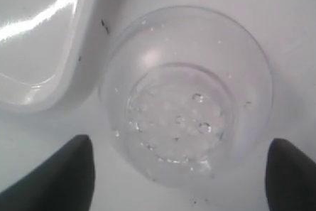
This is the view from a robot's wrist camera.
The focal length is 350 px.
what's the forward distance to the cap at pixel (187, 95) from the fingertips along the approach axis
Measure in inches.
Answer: 2.6
